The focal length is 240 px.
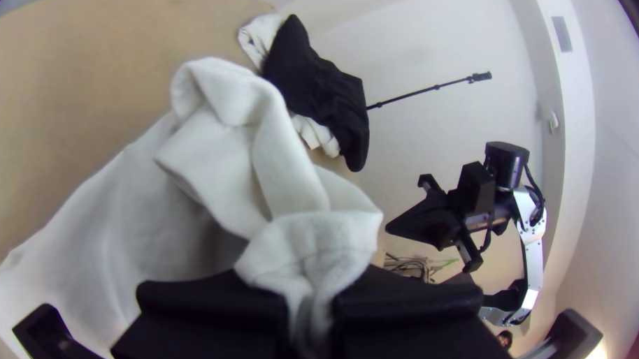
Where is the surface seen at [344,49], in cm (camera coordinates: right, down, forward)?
(18.3, -91.7, 152.7)

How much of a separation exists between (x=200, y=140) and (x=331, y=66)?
15.97 inches

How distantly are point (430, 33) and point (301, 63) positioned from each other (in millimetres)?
1451

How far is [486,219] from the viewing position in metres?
0.272

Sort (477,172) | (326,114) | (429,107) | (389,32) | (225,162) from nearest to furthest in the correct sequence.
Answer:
(225,162), (477,172), (326,114), (389,32), (429,107)

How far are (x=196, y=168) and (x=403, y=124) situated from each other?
178.4 cm

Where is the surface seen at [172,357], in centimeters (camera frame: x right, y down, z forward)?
(-2.6, 3.2, 2.9)

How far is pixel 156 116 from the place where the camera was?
18.9 centimetres

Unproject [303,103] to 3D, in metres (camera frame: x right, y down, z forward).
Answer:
(-0.025, -0.121, 0.371)

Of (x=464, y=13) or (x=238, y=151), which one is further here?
(x=464, y=13)

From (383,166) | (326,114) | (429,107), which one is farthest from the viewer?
(383,166)

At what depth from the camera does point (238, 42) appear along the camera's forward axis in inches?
12.51

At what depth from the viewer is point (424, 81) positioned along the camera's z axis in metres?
1.478

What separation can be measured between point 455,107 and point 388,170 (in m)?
0.757

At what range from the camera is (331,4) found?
2.987 feet

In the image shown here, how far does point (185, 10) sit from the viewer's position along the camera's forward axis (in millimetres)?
230

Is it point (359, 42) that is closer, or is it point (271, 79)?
point (271, 79)

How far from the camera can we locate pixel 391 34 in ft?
4.509

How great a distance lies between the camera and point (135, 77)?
0.553 feet

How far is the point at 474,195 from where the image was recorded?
247mm

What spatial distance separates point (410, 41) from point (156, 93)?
1.648 m

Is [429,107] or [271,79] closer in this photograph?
[271,79]

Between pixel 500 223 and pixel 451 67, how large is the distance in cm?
150.2
